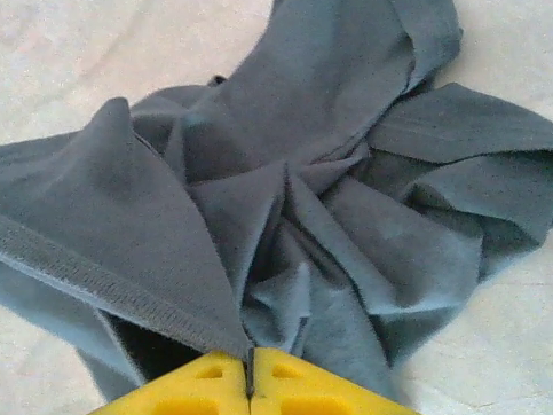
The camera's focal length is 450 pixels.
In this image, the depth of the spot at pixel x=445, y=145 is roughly 251 mm.
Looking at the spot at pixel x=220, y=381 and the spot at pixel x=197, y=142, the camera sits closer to the spot at pixel x=220, y=381.
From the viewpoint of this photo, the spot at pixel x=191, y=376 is 78 mm away.
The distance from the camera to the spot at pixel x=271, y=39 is 275 mm.
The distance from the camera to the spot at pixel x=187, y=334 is 90 mm.
